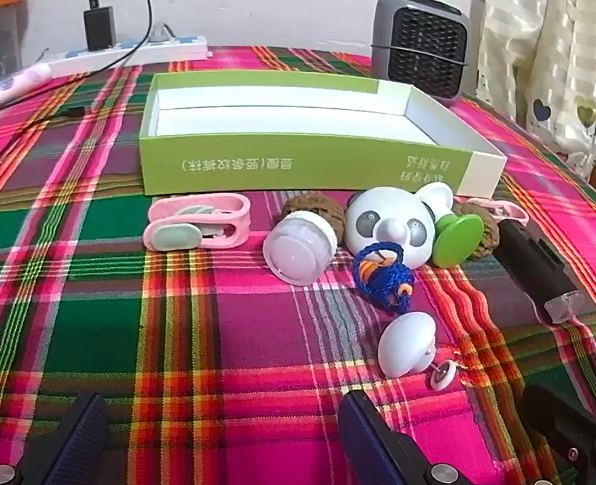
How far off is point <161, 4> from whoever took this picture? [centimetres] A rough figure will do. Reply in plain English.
The distance between the lens and point <161, 4> is 56 centimetres.
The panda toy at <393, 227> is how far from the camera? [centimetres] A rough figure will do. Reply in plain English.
Seen from the camera, the panda toy at <393, 227> lies at a depth of 17 centimetres.
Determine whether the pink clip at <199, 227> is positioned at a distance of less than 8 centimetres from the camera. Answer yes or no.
no
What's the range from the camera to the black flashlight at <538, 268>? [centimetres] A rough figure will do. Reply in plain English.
The black flashlight at <538, 268> appears at a camera distance of 18 centimetres.
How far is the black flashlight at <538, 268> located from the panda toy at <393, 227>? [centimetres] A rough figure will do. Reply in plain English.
The estimated distance from the panda toy at <393, 227> to the black flashlight at <538, 268> is 9 centimetres.
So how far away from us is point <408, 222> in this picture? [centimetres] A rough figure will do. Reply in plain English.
In camera coordinates, point <408, 222> has a depth of 17 centimetres.
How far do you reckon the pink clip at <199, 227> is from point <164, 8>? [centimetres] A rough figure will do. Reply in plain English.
The Euclidean distance from the pink clip at <199, 227> to point <164, 8> measures 61 centimetres.
